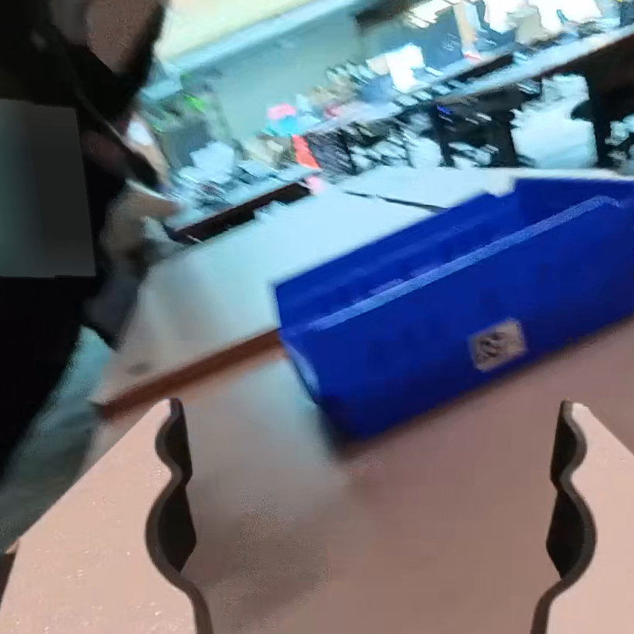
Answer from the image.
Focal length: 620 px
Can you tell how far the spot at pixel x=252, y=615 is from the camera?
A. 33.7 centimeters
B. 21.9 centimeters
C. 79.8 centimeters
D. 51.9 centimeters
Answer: A
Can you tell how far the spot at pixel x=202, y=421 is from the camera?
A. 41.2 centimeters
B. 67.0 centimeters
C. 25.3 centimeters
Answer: B
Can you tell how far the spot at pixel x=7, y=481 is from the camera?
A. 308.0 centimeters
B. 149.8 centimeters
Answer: A
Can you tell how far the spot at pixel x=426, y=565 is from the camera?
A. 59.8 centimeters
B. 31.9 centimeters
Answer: B
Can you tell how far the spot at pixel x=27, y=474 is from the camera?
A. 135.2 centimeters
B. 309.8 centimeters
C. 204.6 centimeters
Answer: B
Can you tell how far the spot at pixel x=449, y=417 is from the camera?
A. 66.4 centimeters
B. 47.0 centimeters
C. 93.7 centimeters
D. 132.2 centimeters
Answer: B
